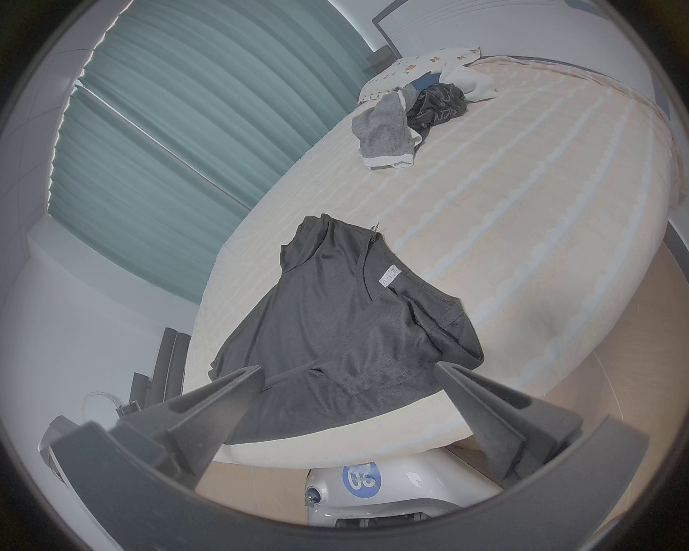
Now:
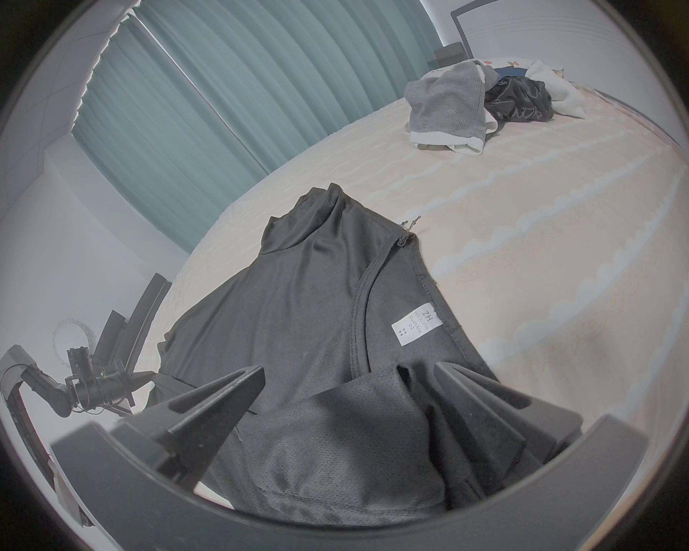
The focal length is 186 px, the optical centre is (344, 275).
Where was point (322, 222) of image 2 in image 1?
[322, 240]
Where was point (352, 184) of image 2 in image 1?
[333, 208]
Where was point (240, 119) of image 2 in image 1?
[211, 167]
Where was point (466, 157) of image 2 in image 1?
[403, 170]
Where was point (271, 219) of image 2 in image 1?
[282, 247]
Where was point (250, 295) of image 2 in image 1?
[287, 301]
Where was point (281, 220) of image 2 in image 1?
[289, 246]
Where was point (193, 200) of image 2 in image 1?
[185, 250]
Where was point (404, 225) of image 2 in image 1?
[372, 229]
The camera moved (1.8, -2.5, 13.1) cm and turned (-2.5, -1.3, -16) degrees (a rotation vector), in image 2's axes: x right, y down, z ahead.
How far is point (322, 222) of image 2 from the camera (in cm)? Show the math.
In image 1: (322, 240)
Lens distortion: small
With the camera's turn undone = (322, 240) rotated by (2.5, 1.3, 16) degrees = (338, 228)
Disparity in x = 338 − 322 = 16 px
Pixels from centre = 338 − 344 = -6 px
Depth = (focal length × move right − pixels from centre × move ahead) / disparity = (186 × 1.8 − (-6) × 13.1) / 16 = (334.8 − (-78.6)) / 16 = 413.4 / 16 = 25.8 cm
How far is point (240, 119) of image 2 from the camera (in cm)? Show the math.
In image 1: (211, 167)
Lens distortion: too large to triangulate
Depth ≈ 103.8 cm
